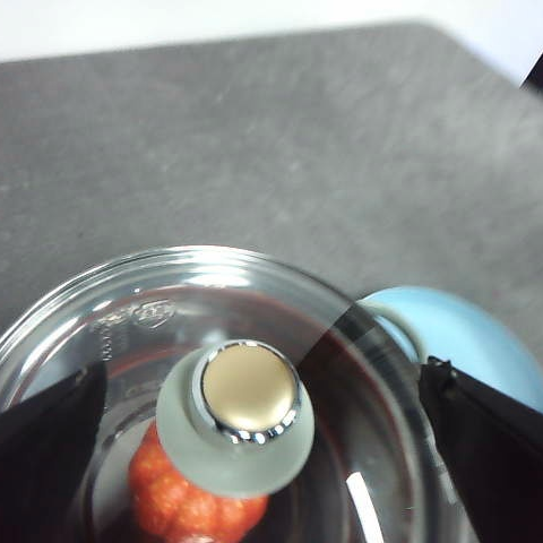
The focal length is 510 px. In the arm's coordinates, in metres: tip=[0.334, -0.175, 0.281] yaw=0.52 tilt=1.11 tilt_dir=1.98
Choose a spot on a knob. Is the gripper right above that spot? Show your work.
Knob: pixel (236, 417)
Going straight down, the gripper lands at: (203, 532)
Offset right in the image ~ 0.004 m
Offset up in the image ~ 0.025 m
Image right, in the arm's axes = (cos(yaw), sin(yaw)) = (cos(0.52), sin(0.52)) = (0.868, 0.497)
Image up, in the arm's axes = (-sin(yaw), cos(yaw)) = (-0.497, 0.868)
Move = offset right * image right + offset up * image up = 0.004 * (0.868, 0.497) + 0.025 * (-0.497, 0.868) = (-0.009, 0.024) m
Goal = tip + move = (0.334, -0.175) + (-0.009, 0.024) = (0.325, -0.151) m
Distance to move = sqrt((-0.009)**2 + 0.024**2) = 0.026 m
Lined up (within 0.02 m)? 0.026 >= 0.02, so no
